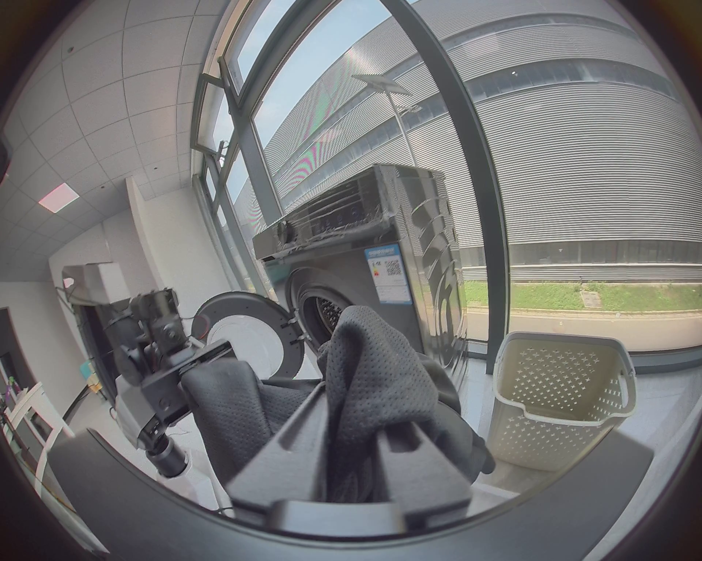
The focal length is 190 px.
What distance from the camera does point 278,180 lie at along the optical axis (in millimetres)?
1379

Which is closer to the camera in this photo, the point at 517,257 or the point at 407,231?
the point at 407,231

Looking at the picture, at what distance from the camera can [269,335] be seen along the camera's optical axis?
65.1cm

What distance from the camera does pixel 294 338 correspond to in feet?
2.229

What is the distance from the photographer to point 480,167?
0.428 metres

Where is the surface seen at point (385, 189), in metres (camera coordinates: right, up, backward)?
(0.054, 0.136, -0.264)

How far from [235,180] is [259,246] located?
227.8 cm

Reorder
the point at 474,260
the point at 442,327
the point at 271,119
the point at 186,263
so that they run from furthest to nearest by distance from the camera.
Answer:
the point at 186,263 → the point at 271,119 → the point at 474,260 → the point at 442,327

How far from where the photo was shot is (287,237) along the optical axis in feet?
1.519

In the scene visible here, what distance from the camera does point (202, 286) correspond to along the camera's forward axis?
11.492 feet

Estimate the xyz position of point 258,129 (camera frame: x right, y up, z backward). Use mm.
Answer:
(-800, 1326, -1291)

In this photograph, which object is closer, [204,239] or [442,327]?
[442,327]

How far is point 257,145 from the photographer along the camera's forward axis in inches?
52.63

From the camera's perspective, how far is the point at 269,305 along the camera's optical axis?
639 millimetres

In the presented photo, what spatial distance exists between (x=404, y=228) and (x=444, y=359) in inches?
14.44

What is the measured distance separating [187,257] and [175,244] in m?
0.396

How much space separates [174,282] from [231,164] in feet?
9.174
